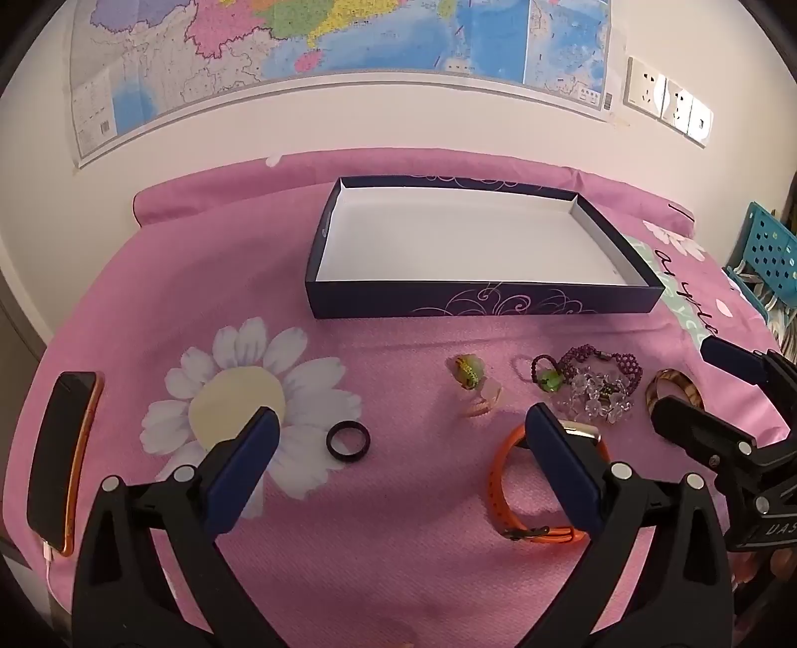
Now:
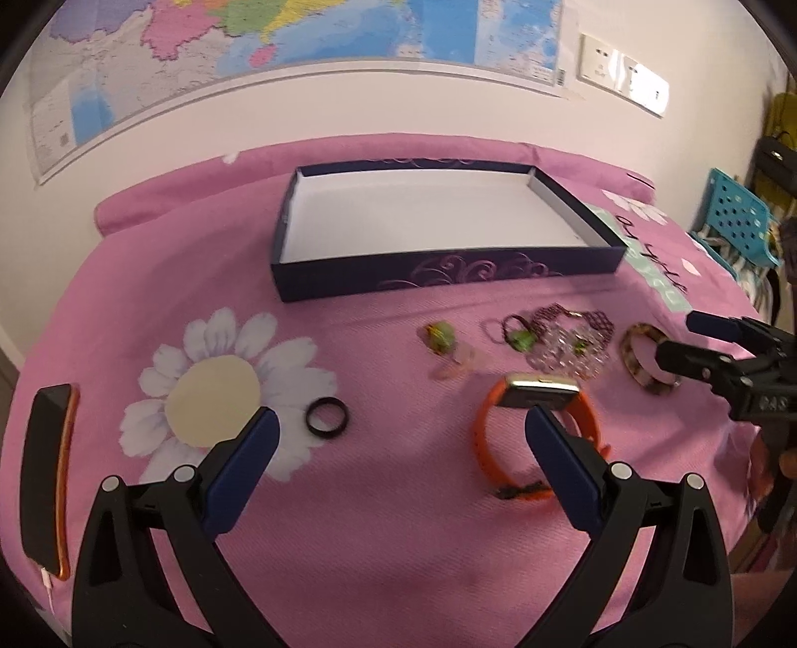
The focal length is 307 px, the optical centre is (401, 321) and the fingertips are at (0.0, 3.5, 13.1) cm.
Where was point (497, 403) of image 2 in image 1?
[517, 443]
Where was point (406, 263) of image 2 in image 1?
[442, 292]
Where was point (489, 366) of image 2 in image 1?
[514, 405]
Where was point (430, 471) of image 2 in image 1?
[441, 505]
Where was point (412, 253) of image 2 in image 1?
[449, 282]
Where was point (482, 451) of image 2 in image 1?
[496, 491]
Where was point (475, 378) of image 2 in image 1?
[499, 416]
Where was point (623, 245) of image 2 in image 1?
[660, 285]
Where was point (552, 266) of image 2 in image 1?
[587, 304]
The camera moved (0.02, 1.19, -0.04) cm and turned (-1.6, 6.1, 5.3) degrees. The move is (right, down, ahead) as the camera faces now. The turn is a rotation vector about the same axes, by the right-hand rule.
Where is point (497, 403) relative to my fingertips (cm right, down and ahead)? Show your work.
In image 1: (517, 443)
Lens distortion: too large to triangulate
Depth ≈ 14.6 cm
Right of the camera ≈ 4.8 cm
Down from the camera ≈ 4.2 cm
From the fingertips = (right, down, depth) − fingertips = (4.8, 4.2, 14.6) − (0.0, 3.5, 13.1) = (4.8, 0.7, 1.5) cm
Between the fingers? maybe
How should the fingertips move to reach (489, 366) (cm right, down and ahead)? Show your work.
In image 1: (514, 405)
Lens distortion: too large to triangulate
Depth ≈ 16.7 cm
Right of the camera ≈ 5.0 cm
Down from the camera ≈ 2.5 cm
From the fingertips = (right, down, depth) − fingertips = (5.0, 2.5, 16.7) − (0.0, 3.5, 13.1) = (5.0, -1.0, 3.6) cm
Between the fingers? no
